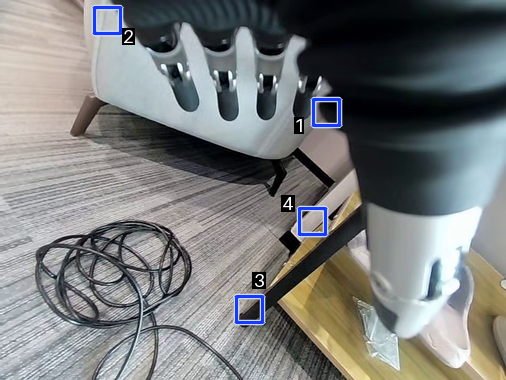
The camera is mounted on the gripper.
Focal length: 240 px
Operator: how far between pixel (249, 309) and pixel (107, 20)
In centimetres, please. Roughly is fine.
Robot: About 51 cm
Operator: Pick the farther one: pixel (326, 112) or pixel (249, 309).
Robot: Pixel (249, 309)
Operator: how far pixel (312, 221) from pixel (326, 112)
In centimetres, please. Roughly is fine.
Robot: About 61 cm
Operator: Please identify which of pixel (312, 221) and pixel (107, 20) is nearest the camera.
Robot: Pixel (107, 20)
